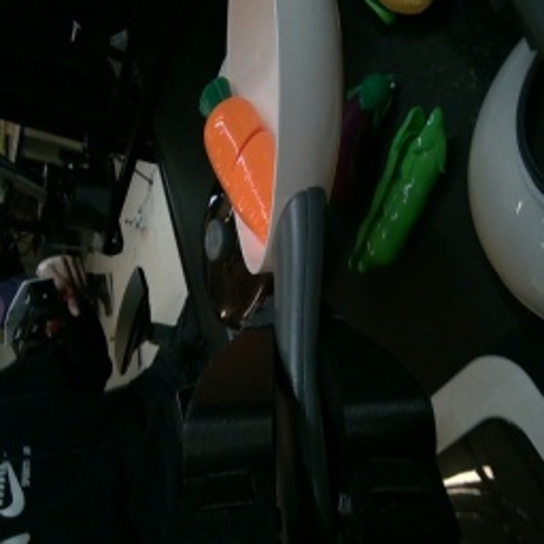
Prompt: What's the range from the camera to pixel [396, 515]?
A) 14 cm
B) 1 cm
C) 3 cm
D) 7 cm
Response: D)

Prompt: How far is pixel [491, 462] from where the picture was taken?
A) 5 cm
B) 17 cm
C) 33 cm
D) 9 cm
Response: B)

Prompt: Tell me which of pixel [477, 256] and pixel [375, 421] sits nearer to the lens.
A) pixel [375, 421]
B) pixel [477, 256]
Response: A)

